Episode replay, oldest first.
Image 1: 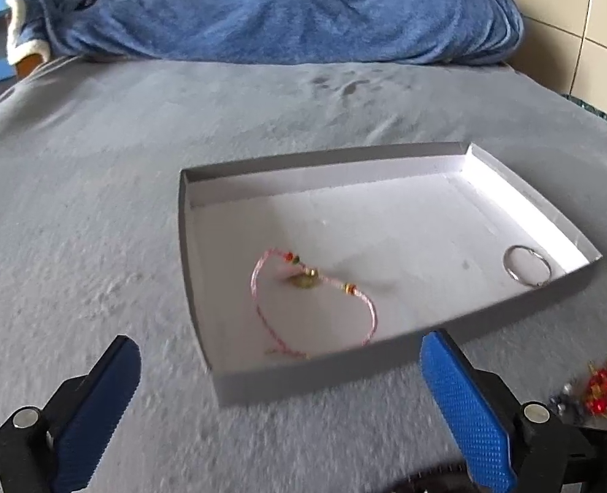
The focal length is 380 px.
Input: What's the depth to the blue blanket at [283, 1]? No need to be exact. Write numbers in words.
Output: seventy-seven centimetres
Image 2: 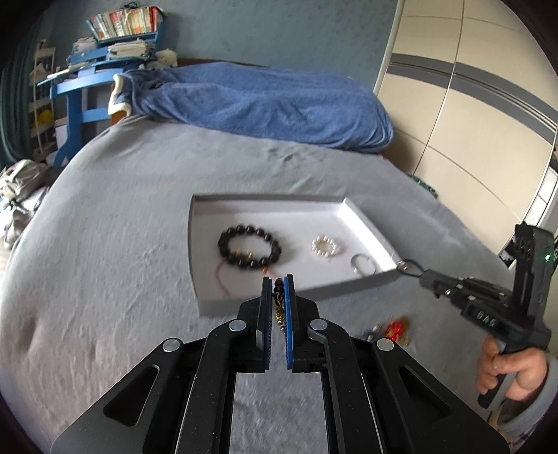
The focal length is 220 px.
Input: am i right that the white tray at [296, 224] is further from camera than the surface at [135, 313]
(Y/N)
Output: Y
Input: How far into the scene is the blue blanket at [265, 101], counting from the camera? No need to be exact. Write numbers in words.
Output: eighty-two centimetres
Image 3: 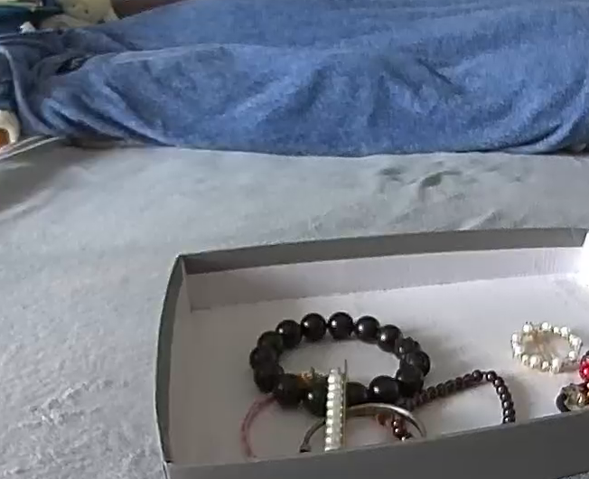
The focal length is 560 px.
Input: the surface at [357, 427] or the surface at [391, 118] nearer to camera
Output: the surface at [357, 427]
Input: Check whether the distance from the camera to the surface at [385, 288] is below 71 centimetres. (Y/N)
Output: Y
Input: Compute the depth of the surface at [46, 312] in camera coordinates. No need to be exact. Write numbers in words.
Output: thirty-five centimetres
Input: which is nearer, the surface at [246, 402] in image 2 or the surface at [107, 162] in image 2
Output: the surface at [246, 402] in image 2
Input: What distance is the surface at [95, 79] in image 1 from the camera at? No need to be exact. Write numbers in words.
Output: sixty-three centimetres
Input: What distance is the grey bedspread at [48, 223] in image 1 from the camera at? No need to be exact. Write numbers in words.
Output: twenty-eight centimetres
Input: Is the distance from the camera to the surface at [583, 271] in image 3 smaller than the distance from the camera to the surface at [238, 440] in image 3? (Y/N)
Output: N
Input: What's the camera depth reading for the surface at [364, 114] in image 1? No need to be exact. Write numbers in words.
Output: fifty centimetres
